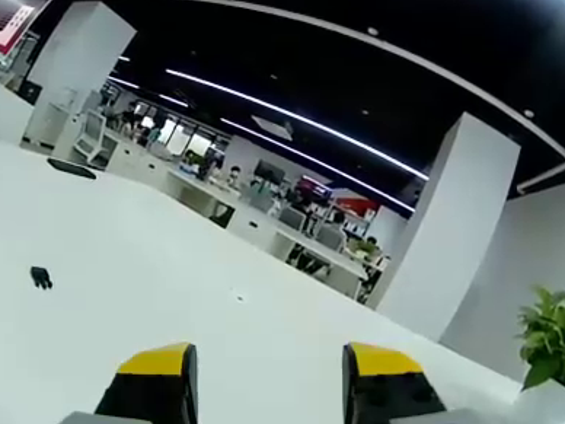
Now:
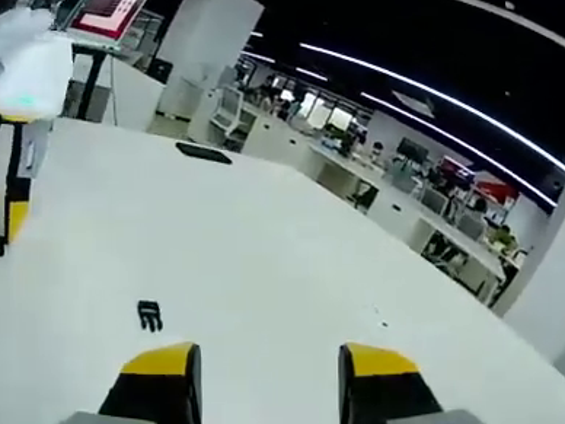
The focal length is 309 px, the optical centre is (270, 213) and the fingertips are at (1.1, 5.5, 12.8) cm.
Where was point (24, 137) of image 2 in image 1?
out of view
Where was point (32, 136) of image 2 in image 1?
out of view
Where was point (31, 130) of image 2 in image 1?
out of view
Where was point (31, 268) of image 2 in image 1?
out of view
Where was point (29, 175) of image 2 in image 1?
out of view
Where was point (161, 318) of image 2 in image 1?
[49, 280]
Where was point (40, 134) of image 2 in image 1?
out of view
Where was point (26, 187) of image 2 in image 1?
out of view
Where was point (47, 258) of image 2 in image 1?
out of view
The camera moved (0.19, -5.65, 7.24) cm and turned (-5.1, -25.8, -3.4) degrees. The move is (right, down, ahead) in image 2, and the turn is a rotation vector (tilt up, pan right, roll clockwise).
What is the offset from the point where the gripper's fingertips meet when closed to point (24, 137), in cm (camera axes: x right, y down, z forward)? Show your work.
In image 1: out of view, so can't triangulate
Estimated depth ≈ 18.4 cm
Right of the camera ≈ -19.9 cm
Down from the camera ≈ -6.1 cm
From the fingertips = (right, down, depth) - fingertips = (-19.9, -6.1, 18.4) - (1.1, 5.5, 12.8) = (-21.0, -11.6, 5.6) cm
Between the fingers? no
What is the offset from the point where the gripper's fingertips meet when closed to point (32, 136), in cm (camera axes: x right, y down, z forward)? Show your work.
In image 1: out of view, so can't triangulate
Estimated depth ≈ 19.1 cm
Right of the camera ≈ -19.5 cm
Down from the camera ≈ -6.3 cm
From the fingertips = (right, down, depth) - fingertips = (-19.5, -6.3, 19.1) - (1.1, 5.5, 12.8) = (-20.6, -11.8, 6.3) cm
Between the fingers? no
